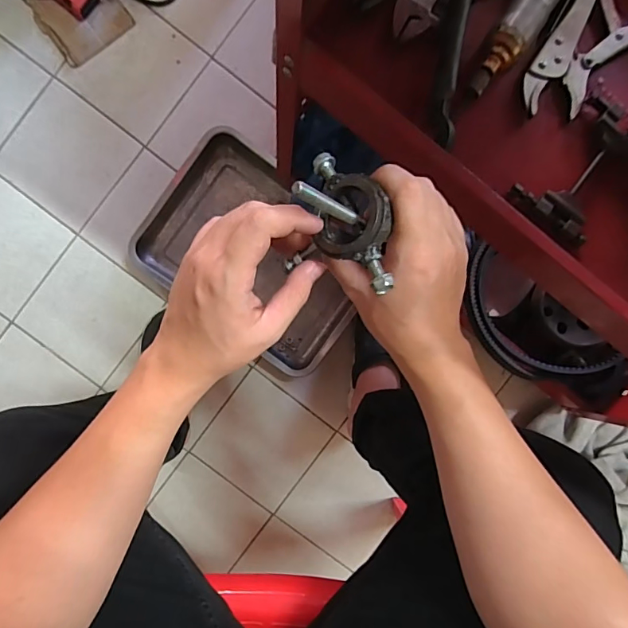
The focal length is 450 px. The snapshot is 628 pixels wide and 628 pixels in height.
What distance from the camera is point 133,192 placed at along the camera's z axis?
2.670ft

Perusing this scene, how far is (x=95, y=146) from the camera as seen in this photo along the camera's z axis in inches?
31.50

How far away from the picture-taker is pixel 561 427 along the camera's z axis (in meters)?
0.803

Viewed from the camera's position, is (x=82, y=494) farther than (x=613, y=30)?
No

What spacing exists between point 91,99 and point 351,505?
86.4cm

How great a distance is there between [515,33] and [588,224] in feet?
0.653

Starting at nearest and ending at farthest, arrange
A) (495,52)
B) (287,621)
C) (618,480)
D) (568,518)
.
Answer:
1. (568,518)
2. (287,621)
3. (495,52)
4. (618,480)

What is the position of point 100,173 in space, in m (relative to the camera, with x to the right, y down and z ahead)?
(-0.380, -0.240, 0.804)

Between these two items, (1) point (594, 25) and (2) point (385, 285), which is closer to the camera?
(2) point (385, 285)

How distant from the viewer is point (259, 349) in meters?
0.288

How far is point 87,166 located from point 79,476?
2.264 ft

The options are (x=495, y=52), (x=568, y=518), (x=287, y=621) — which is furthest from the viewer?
(x=495, y=52)

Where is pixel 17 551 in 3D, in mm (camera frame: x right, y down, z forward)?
(-175, 140, 238)

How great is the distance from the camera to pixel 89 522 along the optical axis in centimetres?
25.7

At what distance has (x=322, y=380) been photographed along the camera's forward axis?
0.813m

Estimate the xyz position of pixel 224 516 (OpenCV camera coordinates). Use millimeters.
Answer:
(-171, 383, 789)

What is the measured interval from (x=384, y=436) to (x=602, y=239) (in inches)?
13.09

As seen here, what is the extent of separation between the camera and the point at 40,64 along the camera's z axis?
2.614 feet

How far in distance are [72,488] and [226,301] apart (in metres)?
0.153

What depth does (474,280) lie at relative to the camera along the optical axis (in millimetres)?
707

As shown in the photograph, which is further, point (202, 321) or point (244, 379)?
point (244, 379)

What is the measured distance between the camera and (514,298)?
75.9 cm

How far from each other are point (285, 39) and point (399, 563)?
1.559 feet
